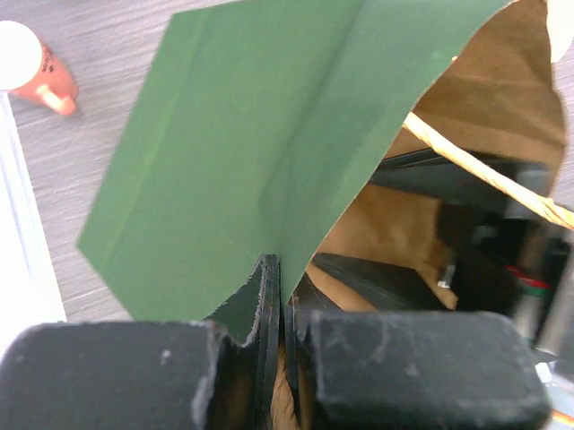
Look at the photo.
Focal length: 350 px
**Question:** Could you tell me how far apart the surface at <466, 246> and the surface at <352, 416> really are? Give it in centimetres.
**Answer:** ~18.7 centimeters

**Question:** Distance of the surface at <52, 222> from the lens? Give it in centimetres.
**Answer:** ~43.0 centimeters

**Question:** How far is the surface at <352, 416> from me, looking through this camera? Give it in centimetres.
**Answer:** ~2.9 centimeters

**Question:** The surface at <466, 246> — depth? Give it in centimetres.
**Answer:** ~19.1 centimeters

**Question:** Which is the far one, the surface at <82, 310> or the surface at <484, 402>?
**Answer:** The surface at <82, 310>

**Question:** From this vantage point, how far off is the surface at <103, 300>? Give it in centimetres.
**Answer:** ~42.6 centimeters

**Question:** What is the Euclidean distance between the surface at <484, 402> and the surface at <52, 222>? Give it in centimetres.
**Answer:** ~50.5 centimeters

